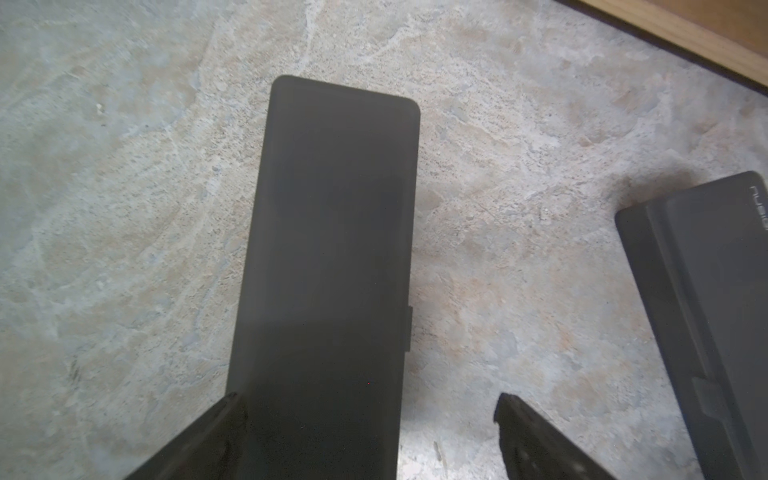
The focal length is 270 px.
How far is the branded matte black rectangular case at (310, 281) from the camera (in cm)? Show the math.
True size ≈ 6.7 cm
Endpoints: (243, 275), (408, 292)
Size in pixels = √((408 - 243)² + (292 - 275)²) = 166 px
Depth = focal length · true size / size in pixels = 270 · 6.7 / 166 = 10.9 cm
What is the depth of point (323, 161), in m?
0.116
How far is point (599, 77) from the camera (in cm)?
17.0
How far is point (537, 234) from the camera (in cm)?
15.0
